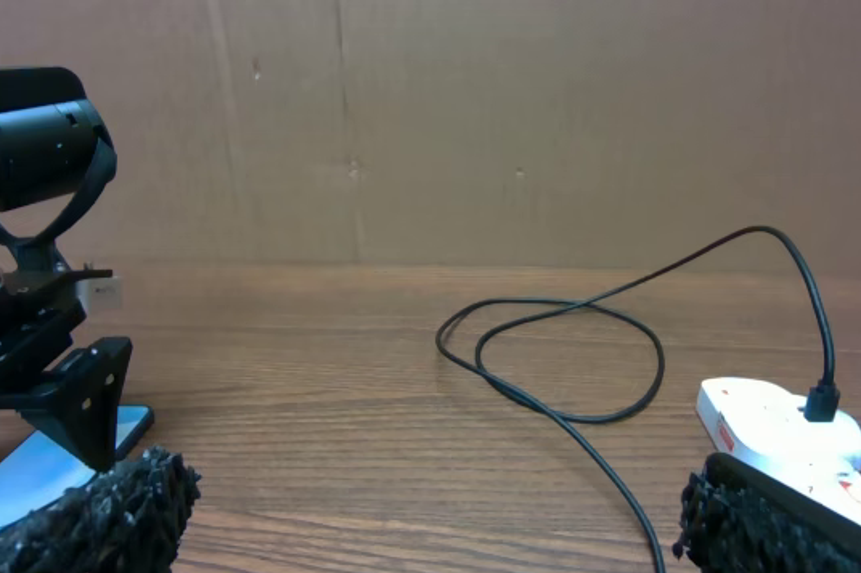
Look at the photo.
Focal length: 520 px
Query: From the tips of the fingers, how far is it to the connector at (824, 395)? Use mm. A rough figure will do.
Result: 278
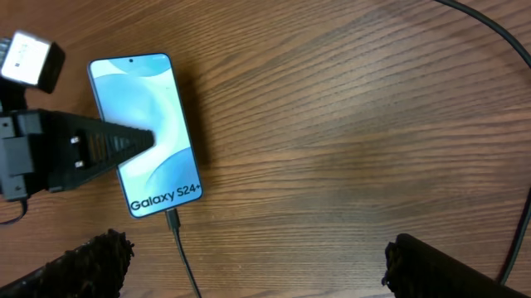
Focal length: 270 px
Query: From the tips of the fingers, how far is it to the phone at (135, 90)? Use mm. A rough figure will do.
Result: 224
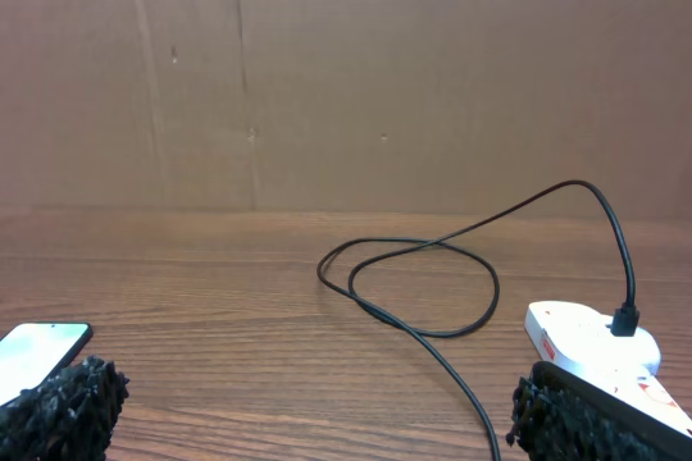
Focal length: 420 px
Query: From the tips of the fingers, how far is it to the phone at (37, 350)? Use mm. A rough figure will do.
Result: 371
